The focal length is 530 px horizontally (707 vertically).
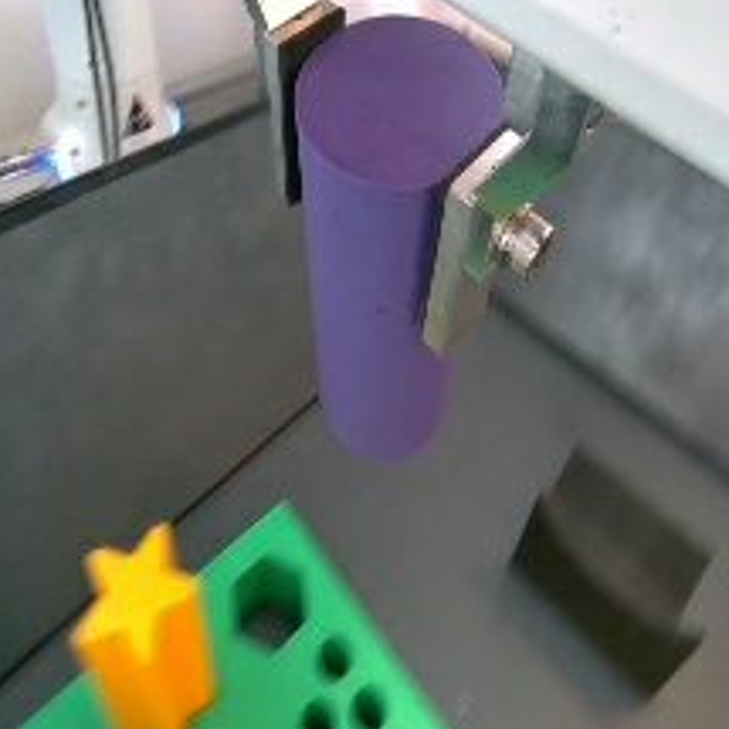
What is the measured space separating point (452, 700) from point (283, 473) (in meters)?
0.20

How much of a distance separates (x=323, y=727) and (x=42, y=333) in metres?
0.28

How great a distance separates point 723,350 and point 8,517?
64.1cm

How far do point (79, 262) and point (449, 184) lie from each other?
0.36 metres

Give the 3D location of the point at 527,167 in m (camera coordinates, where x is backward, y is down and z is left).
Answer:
(-0.108, -0.030, -0.033)

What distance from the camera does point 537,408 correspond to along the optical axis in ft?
1.83

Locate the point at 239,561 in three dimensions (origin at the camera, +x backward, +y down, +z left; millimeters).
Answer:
(-370, 103, 88)

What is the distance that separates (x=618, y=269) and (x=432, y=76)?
528 millimetres

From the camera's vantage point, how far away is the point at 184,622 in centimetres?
25.7

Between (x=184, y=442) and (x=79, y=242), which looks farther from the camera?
(x=184, y=442)

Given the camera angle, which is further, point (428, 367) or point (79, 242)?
point (79, 242)

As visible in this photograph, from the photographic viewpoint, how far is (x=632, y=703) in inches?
15.80

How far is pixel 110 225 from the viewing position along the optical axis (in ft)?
1.32

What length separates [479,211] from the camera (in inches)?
4.28

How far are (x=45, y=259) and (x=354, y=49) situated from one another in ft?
1.07

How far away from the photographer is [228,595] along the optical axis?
356mm

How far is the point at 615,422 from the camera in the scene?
561 mm

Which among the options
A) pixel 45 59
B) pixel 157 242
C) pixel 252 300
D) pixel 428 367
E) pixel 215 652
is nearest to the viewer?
pixel 428 367

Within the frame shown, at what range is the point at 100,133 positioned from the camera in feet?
1.80

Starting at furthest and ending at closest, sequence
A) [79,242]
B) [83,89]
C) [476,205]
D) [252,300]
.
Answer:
[83,89] → [252,300] → [79,242] → [476,205]

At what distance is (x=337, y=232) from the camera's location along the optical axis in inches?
5.09

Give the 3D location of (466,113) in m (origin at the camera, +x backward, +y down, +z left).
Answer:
(-0.129, -0.046, -0.025)

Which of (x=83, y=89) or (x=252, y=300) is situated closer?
(x=252, y=300)
